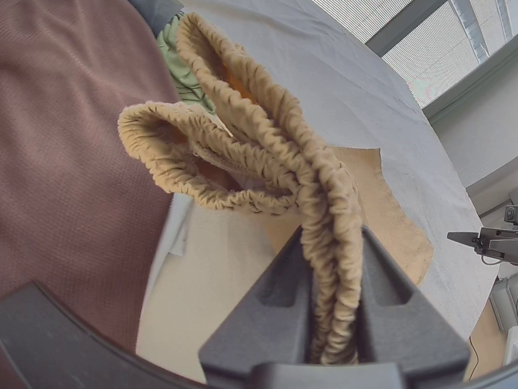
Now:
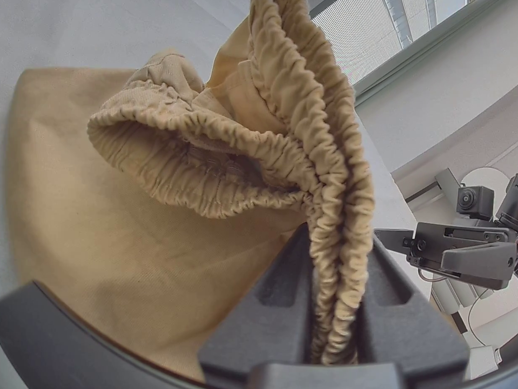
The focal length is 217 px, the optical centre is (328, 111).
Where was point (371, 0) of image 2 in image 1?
[447, 21]
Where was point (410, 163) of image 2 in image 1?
[485, 178]
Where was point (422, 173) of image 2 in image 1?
[497, 189]
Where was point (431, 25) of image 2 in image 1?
[505, 39]
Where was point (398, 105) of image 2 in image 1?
[475, 120]
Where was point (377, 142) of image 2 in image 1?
[454, 156]
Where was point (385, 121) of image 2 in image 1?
[462, 136]
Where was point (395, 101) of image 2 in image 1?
[472, 116]
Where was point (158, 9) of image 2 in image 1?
[317, 74]
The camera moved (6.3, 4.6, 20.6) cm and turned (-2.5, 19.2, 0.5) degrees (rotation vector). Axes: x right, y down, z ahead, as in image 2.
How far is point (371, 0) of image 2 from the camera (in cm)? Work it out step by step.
Same point in image 1: (447, 21)
Lens distortion: too large to triangulate
Depth by eye ~ 144.6 cm
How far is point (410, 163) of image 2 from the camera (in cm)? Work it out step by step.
Same point in image 1: (485, 178)
Lens distortion: too large to triangulate
Depth by eye ~ 192.7 cm
